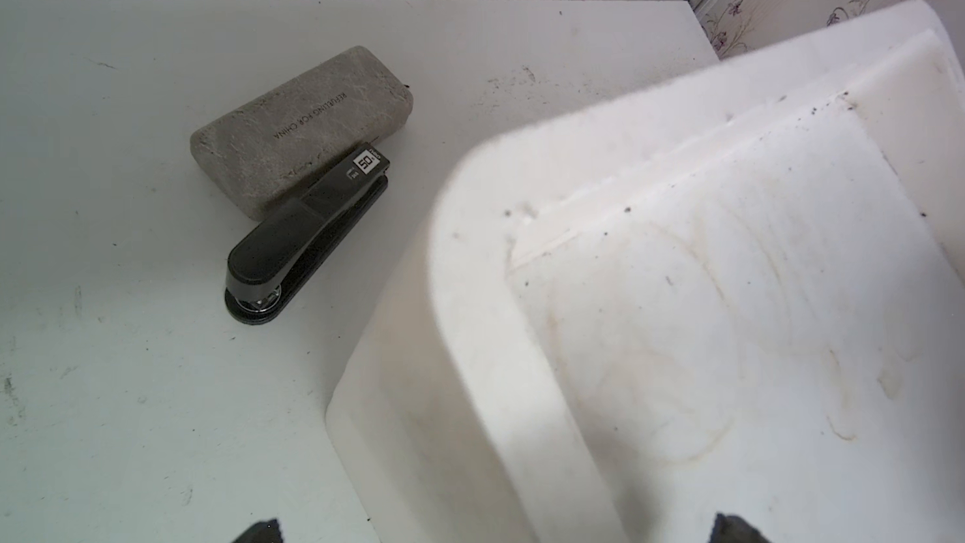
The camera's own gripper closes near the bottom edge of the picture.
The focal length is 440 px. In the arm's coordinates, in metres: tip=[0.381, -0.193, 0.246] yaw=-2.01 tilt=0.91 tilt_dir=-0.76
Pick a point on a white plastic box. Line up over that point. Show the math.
White plastic box: at (713, 305)
Where the gripper would land: (371, 502)
Error right in the image ≈ 0.069 m
Error up in the image ≈ 0.059 m
Image right, in the arm's axes = (cos(yaw), sin(yaw)) = (cos(-2.01), sin(-2.01)) = (-0.425, -0.905)
Image up, in the arm's axes = (-sin(yaw), cos(yaw)) = (0.905, -0.425)
Move = error right * image right + error up * image up = 0.069 * (-0.425, -0.905) + 0.059 * (0.905, -0.425) = (0.024, -0.088) m
Goal = tip + move = (0.381, -0.193) + (0.024, -0.088) = (0.405, -0.281) m
Length of the move = sqrt(0.024^2 + (-0.088)^2) = 0.091 m
Already lined up (within 0.02 m)? 0.091 >= 0.02, so no
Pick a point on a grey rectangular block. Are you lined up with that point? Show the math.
Grey rectangular block: at (266, 149)
Where the gripper would land: (371, 502)
Error right in the image ≈ -0.098 m
Error up in the image ≈ 0.217 m
Image right, in the arm's axes = (cos(yaw), sin(yaw)) = (cos(-2.01), sin(-2.01)) = (-0.425, -0.905)
Image up, in the arm's axes = (-sin(yaw), cos(yaw)) = (0.905, -0.425)
Move = error right * image right + error up * image up = -0.098 * (-0.425, -0.905) + 0.217 * (0.905, -0.425) = (0.238, -0.004) m
Goal = tip + move = (0.381, -0.193) + (0.238, -0.004) = (0.619, -0.197) m
Length of the move = sqrt(0.238^2 + (-0.004)^2) = 0.238 m
Lined up (within 0.02 m)? 0.238 >= 0.02, so no
